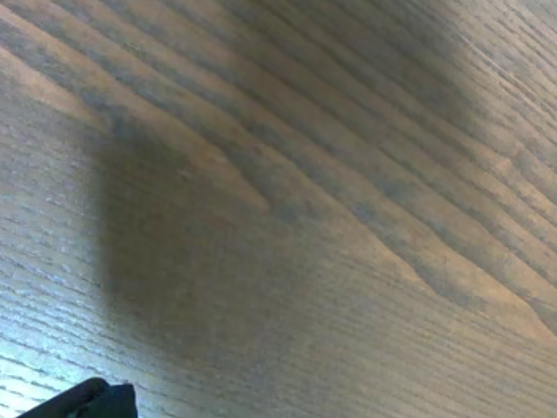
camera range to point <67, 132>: 183 mm.
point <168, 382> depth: 186 mm.
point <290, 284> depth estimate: 197 mm.
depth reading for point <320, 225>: 201 mm.
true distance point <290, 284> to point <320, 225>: 25 mm.
